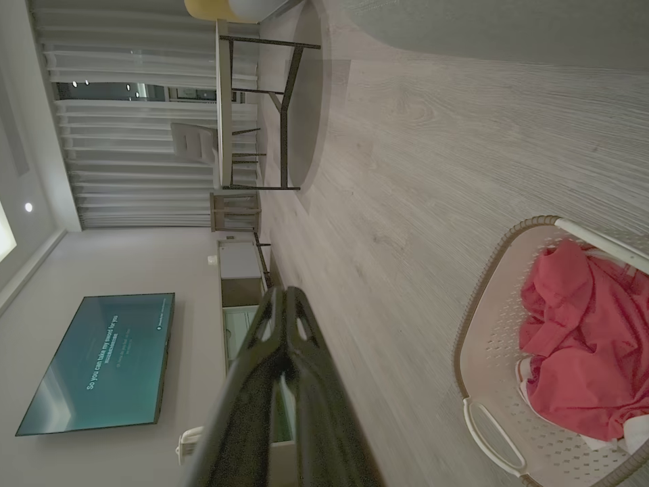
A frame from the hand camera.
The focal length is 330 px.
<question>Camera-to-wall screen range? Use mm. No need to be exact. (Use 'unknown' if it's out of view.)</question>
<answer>~2235mm</answer>
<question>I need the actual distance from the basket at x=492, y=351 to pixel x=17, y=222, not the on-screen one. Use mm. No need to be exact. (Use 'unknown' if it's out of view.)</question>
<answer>~4423mm</answer>
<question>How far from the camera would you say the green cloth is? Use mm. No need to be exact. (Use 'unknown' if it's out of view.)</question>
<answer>unknown</answer>
